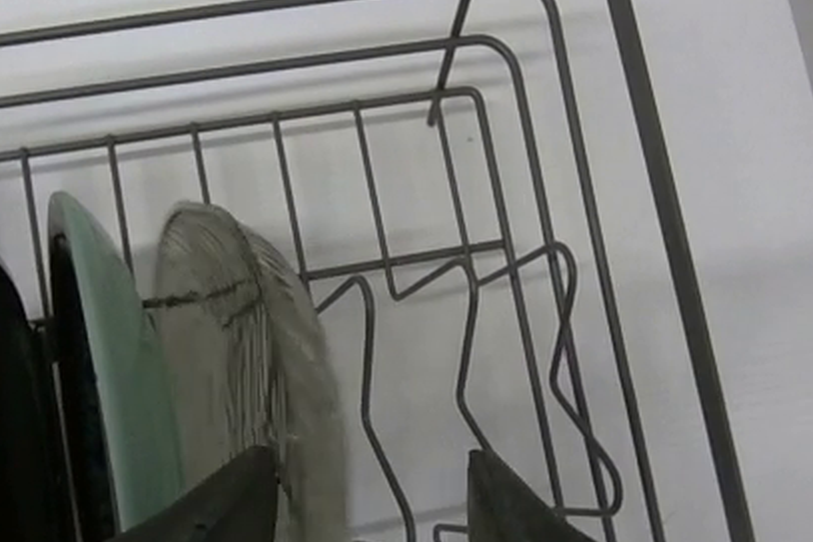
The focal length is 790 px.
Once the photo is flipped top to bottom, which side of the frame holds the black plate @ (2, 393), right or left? left
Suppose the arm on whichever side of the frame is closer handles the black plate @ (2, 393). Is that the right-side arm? no
